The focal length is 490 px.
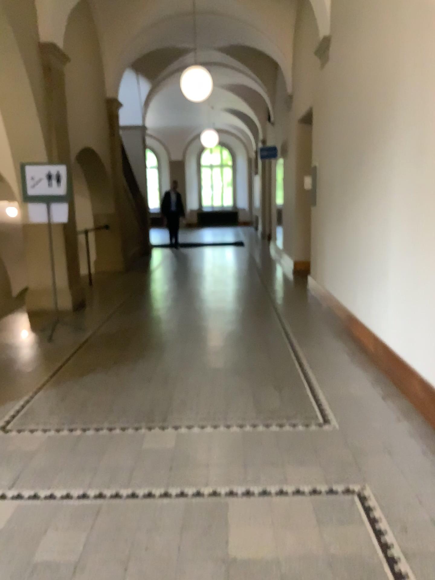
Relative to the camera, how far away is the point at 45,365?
4465 mm

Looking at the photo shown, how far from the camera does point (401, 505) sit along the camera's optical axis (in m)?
2.36

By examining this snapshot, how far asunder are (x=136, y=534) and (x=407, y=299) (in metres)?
2.41

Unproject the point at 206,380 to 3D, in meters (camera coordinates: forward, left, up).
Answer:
(4.05, 0.09, -0.80)

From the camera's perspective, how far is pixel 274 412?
342 centimetres

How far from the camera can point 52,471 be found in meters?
2.70

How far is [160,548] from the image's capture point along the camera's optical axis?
2076mm

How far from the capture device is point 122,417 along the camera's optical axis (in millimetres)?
3373

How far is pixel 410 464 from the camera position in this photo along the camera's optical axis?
273cm

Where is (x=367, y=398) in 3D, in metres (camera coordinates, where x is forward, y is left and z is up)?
(3.64, -1.11, -0.85)

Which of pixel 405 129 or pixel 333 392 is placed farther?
pixel 333 392

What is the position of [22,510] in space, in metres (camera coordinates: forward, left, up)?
(2.35, 0.93, -1.08)

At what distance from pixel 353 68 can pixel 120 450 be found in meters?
4.02

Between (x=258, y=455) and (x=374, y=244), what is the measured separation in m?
2.20

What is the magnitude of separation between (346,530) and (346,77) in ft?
14.1

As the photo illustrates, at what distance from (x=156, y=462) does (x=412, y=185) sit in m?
2.44

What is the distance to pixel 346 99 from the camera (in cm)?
496

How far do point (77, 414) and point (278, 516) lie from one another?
171cm

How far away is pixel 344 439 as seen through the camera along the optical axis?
3.03 meters
